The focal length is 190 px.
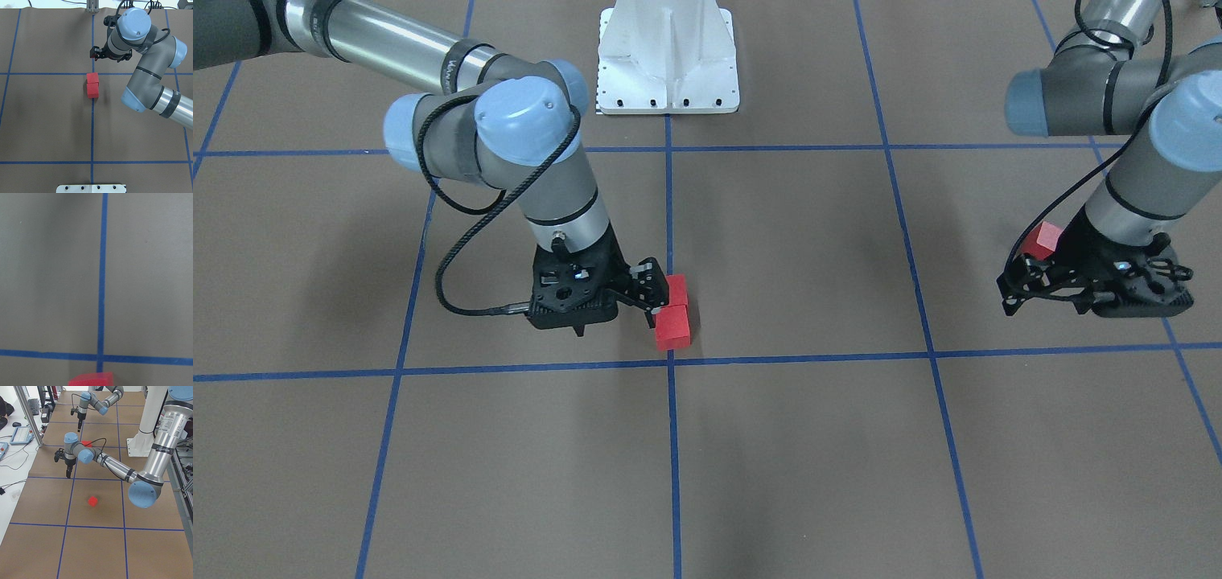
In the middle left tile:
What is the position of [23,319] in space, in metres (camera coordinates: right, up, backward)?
(-0.126, -0.052, -0.325)

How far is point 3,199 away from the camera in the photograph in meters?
0.405

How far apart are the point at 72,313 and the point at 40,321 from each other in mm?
58

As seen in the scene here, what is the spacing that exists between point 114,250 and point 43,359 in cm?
21.5

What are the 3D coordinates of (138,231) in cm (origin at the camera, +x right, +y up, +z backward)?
(7.3, 10.1, -32.0)

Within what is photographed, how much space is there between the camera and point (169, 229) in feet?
1.017

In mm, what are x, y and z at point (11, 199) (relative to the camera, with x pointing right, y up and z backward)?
(-182, 192, -401)

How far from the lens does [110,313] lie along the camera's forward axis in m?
0.296

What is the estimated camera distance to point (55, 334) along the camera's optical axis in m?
0.307

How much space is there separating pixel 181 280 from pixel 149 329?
0.301ft

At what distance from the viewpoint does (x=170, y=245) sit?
0.993ft

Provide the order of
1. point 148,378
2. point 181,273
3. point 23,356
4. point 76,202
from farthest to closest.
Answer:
point 76,202
point 23,356
point 181,273
point 148,378

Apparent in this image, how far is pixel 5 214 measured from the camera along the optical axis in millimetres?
393

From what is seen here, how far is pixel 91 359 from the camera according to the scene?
11.22 inches

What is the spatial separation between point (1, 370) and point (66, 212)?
30.3cm

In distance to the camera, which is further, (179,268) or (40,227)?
(40,227)

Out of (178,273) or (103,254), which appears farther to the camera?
(103,254)

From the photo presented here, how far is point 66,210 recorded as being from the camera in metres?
0.363

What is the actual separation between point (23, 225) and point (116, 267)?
211 mm

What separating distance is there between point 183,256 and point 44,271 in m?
0.240

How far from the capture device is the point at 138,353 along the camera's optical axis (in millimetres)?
273

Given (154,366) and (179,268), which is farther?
(179,268)

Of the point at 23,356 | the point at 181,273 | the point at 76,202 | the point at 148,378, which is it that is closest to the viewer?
the point at 148,378
